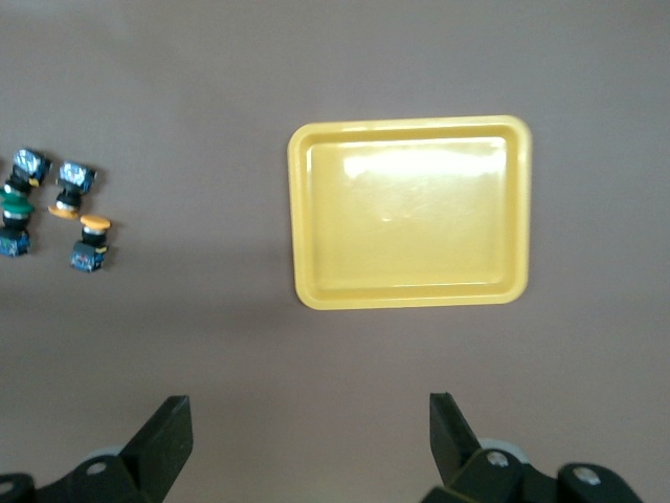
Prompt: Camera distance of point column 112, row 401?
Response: 64.9 cm.

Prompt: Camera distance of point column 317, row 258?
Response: 60.9 cm.

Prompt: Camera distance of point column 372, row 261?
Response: 60.7 cm.

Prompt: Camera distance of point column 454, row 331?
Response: 61.6 cm.

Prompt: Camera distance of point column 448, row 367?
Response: 62.4 cm.

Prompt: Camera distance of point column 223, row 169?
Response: 59.4 cm.

